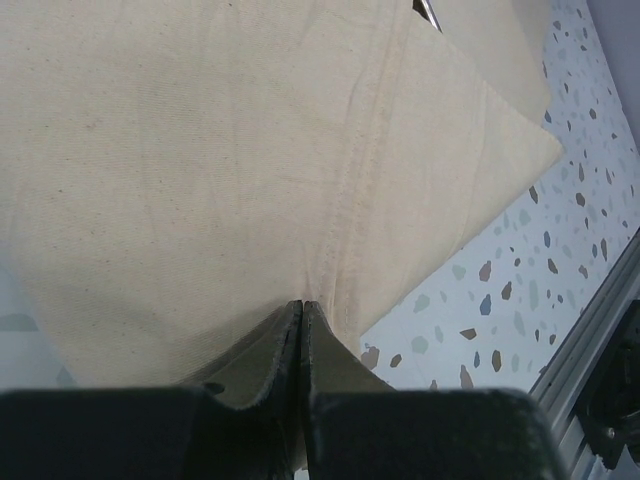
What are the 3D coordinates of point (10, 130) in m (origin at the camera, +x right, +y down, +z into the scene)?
(-0.103, -0.037, 0.125)

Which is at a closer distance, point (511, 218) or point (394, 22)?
point (394, 22)

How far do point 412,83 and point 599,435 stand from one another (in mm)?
346

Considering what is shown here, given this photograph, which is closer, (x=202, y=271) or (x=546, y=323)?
(x=202, y=271)

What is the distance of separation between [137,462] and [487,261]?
0.312 metres

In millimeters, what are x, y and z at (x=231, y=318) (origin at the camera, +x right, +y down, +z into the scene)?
(-39, 31, 160)

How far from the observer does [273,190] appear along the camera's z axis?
173mm

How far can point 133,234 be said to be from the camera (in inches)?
5.61

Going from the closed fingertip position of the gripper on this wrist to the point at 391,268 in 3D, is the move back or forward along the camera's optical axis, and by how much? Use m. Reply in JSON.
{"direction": "forward", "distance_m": 0.046}

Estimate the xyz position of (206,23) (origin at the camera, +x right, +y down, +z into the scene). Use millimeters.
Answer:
(-51, -94, 165)

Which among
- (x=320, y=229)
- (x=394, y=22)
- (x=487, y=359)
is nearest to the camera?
(x=320, y=229)

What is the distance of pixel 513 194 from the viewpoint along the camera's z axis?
25.5cm

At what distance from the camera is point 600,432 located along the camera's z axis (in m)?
0.340

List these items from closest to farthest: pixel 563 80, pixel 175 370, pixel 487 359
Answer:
pixel 175 370 → pixel 487 359 → pixel 563 80

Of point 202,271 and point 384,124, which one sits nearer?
point 202,271

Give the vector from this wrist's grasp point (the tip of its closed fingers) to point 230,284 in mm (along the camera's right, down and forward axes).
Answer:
(-31, -7, 12)

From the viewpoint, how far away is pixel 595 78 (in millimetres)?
497

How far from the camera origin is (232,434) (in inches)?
1.71

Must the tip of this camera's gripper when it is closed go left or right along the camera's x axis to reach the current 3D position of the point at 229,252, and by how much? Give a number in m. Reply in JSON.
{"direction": "left", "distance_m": 0.032}

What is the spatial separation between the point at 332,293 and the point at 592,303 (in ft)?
1.151

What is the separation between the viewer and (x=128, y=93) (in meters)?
0.147

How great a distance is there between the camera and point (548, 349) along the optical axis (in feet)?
1.111

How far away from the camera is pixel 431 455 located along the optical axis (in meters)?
0.031

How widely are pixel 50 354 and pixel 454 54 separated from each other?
25.2cm

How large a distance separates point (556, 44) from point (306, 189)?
0.433 metres

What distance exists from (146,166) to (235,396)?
11.1 centimetres

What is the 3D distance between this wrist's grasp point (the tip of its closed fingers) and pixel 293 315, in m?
0.023
